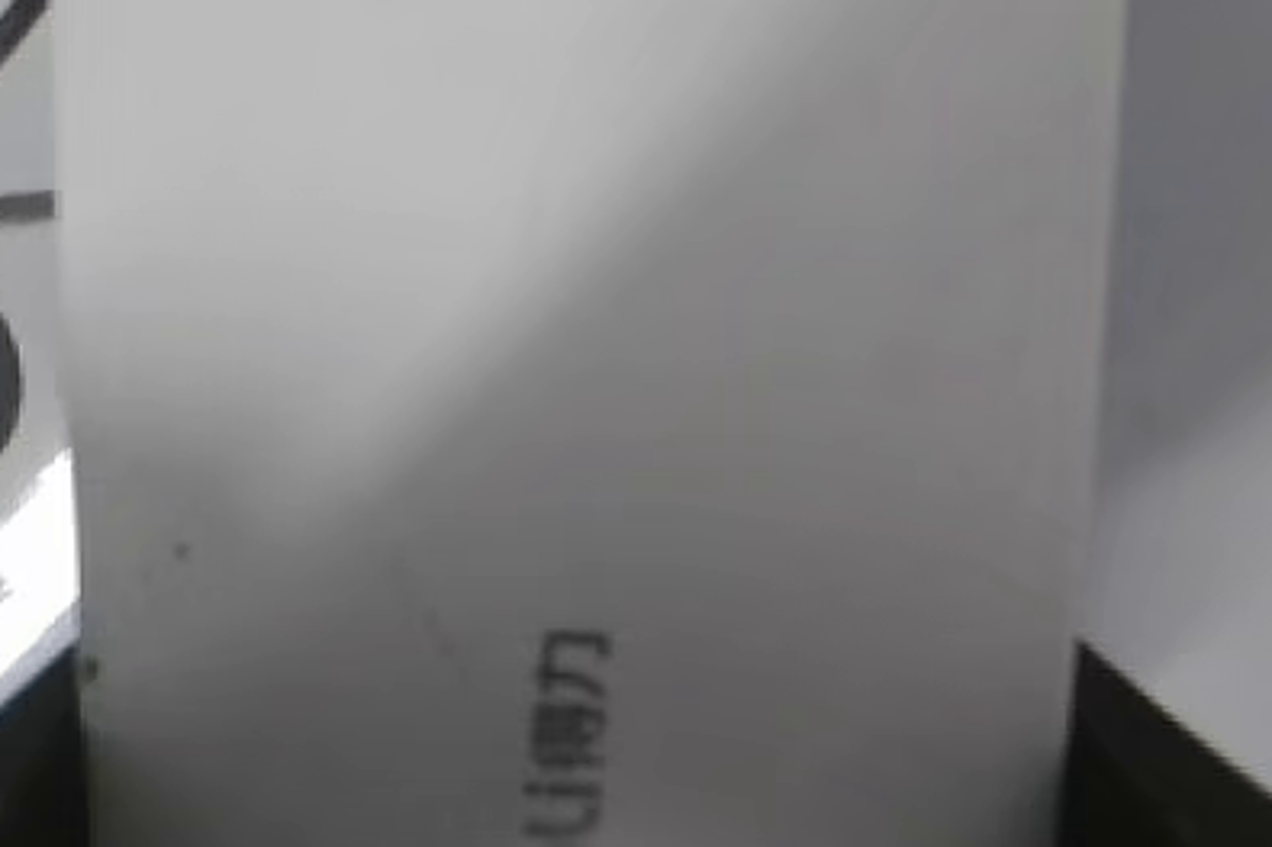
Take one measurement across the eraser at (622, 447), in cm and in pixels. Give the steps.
Real size ≈ 6.1 cm
Edges: (75, 447), (1093, 447)
Apparent size = 1093 − 75 = 1018 px
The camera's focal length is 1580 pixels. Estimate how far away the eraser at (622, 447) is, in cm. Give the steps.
Depth = focal length × real size / apparent size = 1580 × 6.1 / 1018 = 9.5 cm
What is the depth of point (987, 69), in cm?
9.0
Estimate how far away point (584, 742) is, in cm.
9.7
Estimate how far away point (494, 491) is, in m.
0.094
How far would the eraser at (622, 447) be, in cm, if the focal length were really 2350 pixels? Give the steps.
Depth = focal length × real size / apparent size = 2350 × 6.1 / 1018 = 14.1 cm
